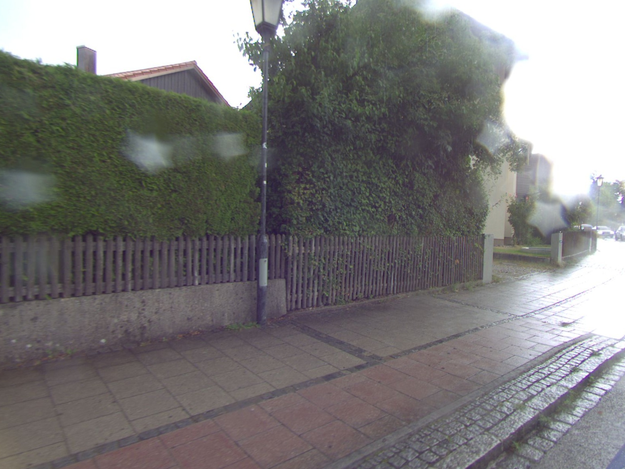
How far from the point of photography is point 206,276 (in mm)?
4814

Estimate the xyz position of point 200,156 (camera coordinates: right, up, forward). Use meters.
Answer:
(-1.24, 0.84, 4.52)

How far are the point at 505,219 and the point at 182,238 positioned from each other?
21.0 m

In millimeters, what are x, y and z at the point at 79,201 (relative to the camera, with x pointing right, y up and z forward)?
(-2205, 305, 3890)

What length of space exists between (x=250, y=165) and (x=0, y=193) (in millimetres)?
3007

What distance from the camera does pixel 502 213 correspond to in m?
18.3

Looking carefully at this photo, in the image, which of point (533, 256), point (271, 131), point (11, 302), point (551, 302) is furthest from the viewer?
point (533, 256)

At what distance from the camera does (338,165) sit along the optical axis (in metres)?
5.98

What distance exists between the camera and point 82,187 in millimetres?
3887

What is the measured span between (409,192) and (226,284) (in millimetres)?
3862

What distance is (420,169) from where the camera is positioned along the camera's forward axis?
7298 mm

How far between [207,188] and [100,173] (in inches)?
42.3

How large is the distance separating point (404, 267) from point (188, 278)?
396cm

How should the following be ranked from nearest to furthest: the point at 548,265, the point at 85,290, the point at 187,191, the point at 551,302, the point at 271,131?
the point at 85,290 → the point at 187,191 → the point at 271,131 → the point at 551,302 → the point at 548,265

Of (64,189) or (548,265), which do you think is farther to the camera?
(548,265)

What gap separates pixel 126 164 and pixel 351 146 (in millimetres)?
3386

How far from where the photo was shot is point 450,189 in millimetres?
8072

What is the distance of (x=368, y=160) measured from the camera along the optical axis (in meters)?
6.55

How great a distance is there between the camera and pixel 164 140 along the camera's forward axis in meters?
4.29

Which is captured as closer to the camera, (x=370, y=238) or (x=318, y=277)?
(x=318, y=277)

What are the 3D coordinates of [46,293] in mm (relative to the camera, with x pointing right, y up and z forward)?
(-2458, -525, 3830)

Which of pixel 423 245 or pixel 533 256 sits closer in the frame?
pixel 423 245

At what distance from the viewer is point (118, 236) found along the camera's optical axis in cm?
419
